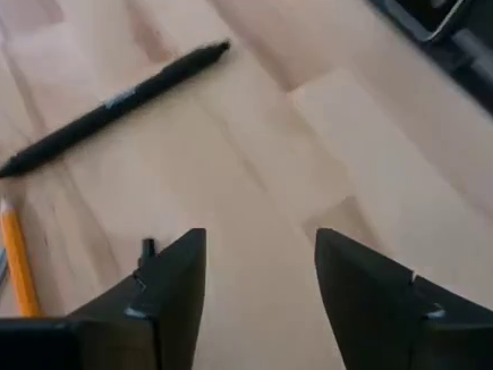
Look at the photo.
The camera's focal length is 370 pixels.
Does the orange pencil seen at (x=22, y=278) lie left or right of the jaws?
Left.
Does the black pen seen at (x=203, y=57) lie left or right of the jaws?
Left.
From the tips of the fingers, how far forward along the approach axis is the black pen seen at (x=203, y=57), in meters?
0.130 meters.
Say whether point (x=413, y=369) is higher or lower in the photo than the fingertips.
Lower.
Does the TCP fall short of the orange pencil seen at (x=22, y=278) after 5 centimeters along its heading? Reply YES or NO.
NO.
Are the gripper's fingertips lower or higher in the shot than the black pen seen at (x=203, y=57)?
Lower.
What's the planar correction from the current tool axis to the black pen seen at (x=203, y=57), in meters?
Left: 0.029 meters, up: 0.052 meters.
